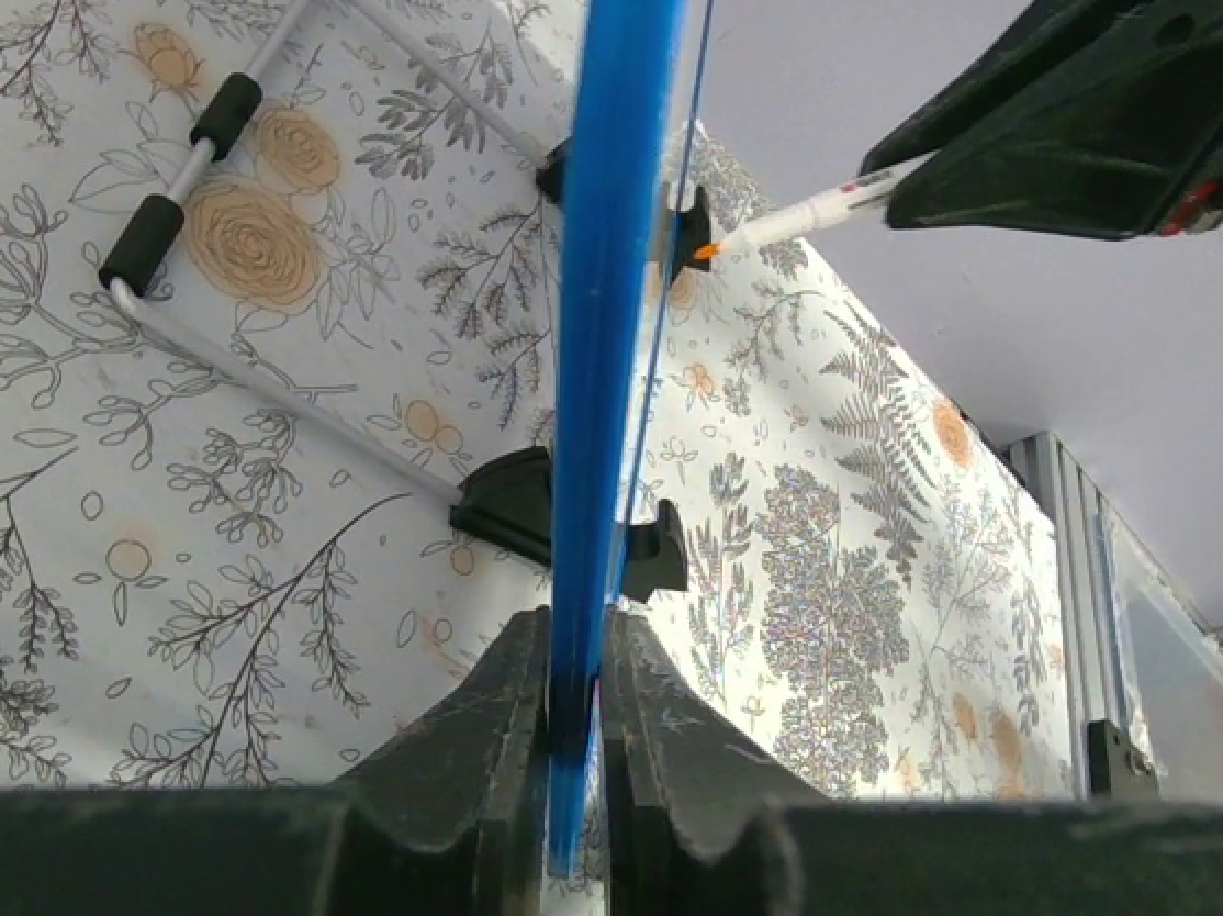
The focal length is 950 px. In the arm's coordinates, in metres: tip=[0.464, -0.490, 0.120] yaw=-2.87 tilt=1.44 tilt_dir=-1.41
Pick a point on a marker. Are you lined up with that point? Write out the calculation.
Marker: at (868, 190)
Where the gripper would land if lowered straight down: (298, 762)
Offset right in the image ≈ 0.093 m
Offset up in the image ≈ 0.160 m
Image right, in the arm's axes = (cos(yaw), sin(yaw)) = (cos(-2.87), sin(-2.87)) = (-0.963, -0.268)
Image up, in the arm's axes = (-sin(yaw), cos(yaw)) = (0.268, -0.963)
Move = offset right * image right + offset up * image up = 0.093 * (-0.963, -0.268) + 0.160 * (0.268, -0.963) = (-0.047, -0.179) m
New position = tip + move = (0.464, -0.490) + (-0.047, -0.179) = (0.417, -0.669) m
Length of the move = sqrt((-0.047)^2 + (-0.179)^2) = 0.185 m
Lined up (within 0.02 m)? 0.185 >= 0.02, so no
